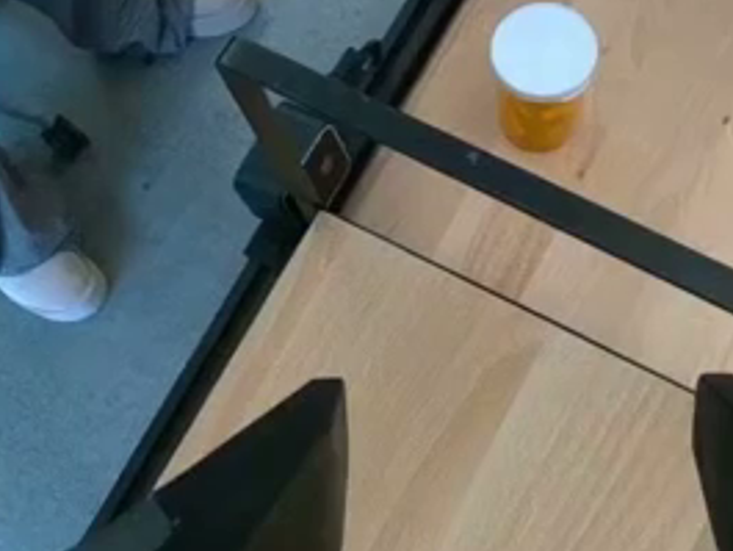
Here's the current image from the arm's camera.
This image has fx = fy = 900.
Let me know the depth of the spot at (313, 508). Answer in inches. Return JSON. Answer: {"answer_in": 3.5}
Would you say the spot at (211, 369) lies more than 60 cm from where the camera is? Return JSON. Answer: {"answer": false}
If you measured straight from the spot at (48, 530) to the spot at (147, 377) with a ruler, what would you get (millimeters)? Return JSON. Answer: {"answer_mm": 230}
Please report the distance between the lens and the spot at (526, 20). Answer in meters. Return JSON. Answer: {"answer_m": 0.382}
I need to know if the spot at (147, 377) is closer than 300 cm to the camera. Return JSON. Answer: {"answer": true}
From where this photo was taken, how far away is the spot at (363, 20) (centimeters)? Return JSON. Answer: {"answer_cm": 141.9}
